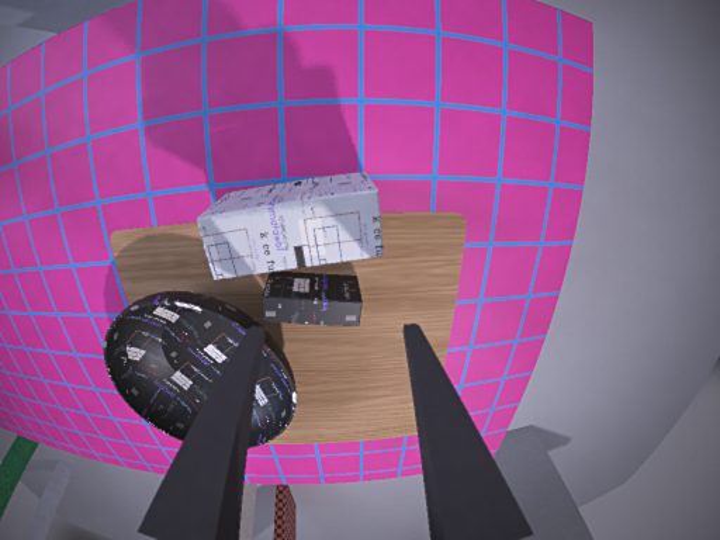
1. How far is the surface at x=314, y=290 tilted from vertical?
0 degrees
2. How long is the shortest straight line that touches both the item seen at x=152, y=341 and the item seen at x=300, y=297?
0.7 centimetres
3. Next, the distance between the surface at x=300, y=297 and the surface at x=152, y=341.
14.8 centimetres
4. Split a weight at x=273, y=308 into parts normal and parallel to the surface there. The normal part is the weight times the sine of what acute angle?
90 degrees
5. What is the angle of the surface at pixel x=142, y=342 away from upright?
56 degrees
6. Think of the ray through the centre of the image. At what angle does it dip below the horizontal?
64 degrees
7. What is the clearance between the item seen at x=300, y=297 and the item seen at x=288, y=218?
2.5 centimetres
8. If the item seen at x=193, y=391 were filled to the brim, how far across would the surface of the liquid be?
15.1 centimetres
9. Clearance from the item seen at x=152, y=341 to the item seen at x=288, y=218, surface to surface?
2.9 centimetres
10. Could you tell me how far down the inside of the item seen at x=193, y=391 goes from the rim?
4.2 centimetres
